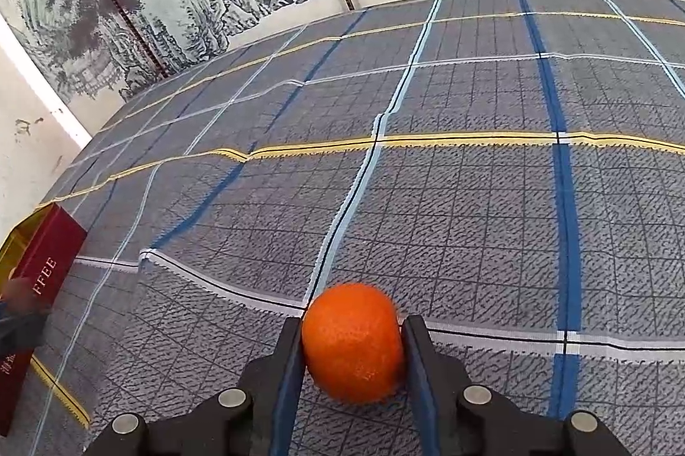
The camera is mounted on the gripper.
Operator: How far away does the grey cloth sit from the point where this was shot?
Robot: 140 mm
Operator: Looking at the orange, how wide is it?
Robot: 29 mm
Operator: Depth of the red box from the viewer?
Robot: 263 mm
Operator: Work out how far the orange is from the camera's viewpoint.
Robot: 96 mm
